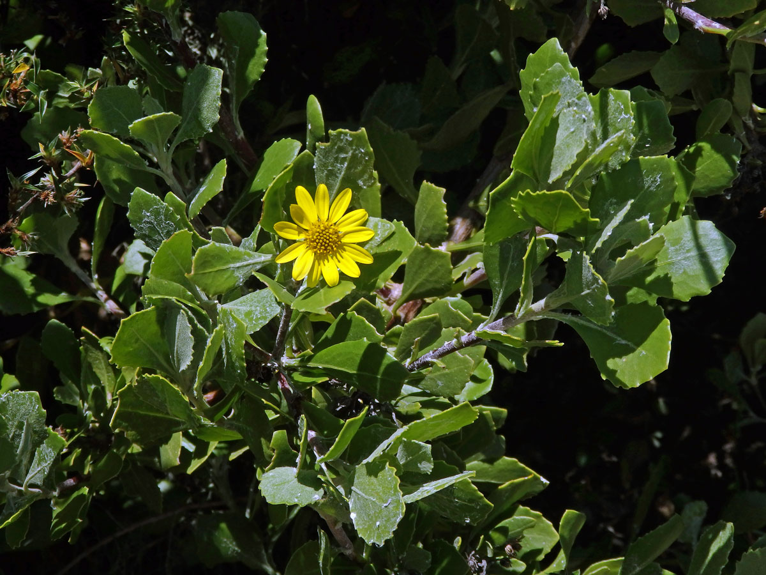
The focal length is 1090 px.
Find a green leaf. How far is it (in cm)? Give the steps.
Pixel: (686, 260)
Opposite edges: (644, 289), (723, 234)
Span in pixels = √((723 - 644)² + (289 - 234)²) = 96 px
Actual span ≈ 2.8 cm
Depth = focal length × actual span / span in pixels = 1090 × 2.8 / 96 = 31.8 cm
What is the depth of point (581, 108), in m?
0.311
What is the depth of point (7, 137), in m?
0.421
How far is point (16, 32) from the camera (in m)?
0.415
